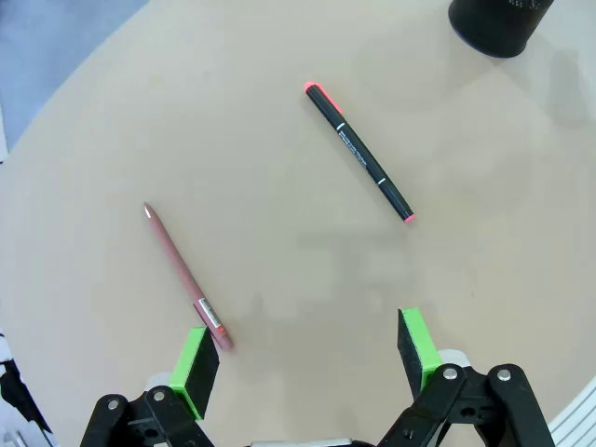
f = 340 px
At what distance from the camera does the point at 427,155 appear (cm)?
The point at 427,155 sits 24.5 centimetres from the camera.

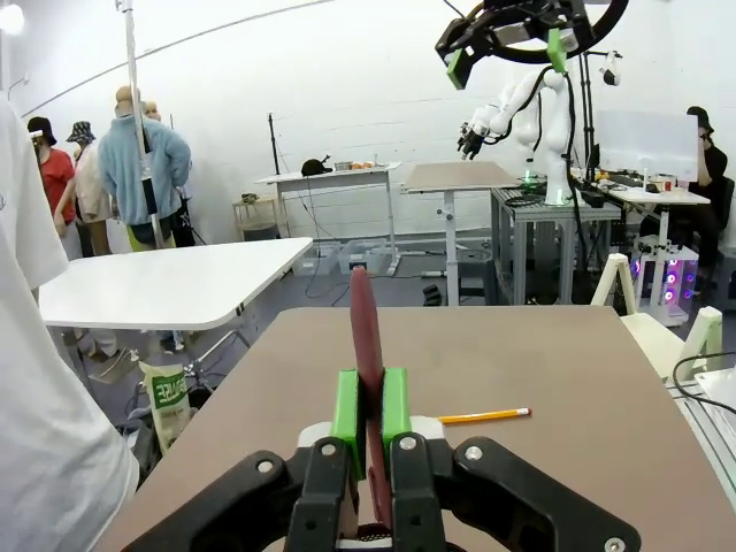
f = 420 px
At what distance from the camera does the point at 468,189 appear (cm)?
The point at 468,189 sits 206.8 centimetres from the camera.

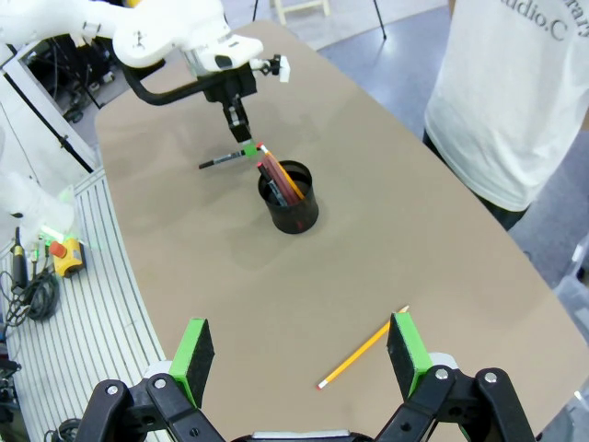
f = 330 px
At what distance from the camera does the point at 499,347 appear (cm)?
The point at 499,347 sits 42.6 centimetres from the camera.

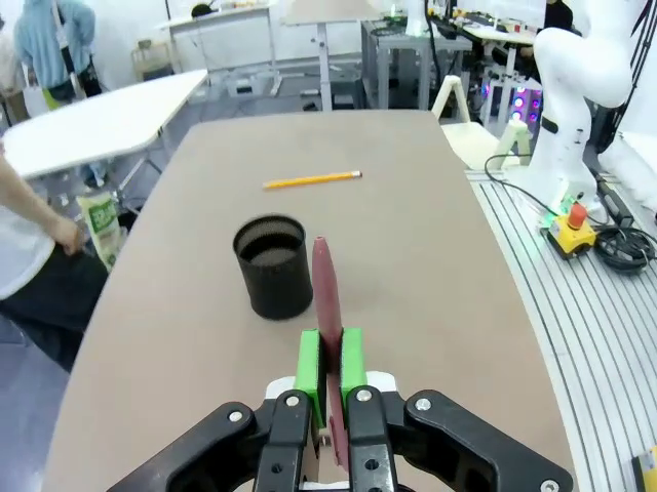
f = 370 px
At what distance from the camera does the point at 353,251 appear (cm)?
The point at 353,251 sits 52.6 centimetres from the camera.

